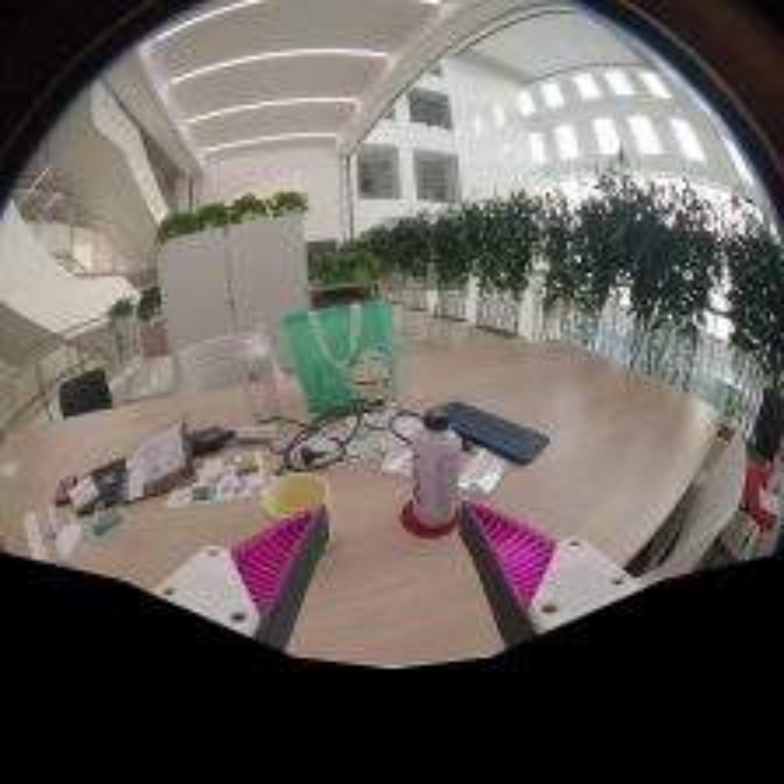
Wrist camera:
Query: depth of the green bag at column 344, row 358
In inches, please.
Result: The green bag at column 344, row 358 sits about 28.8in away.
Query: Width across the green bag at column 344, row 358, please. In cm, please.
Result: Approximately 24.4cm.
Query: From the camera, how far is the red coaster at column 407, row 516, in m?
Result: About 0.433m.
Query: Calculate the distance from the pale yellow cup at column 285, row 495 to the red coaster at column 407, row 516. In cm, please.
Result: Close to 18.3cm.
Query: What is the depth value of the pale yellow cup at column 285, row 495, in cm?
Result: Close to 39.6cm.
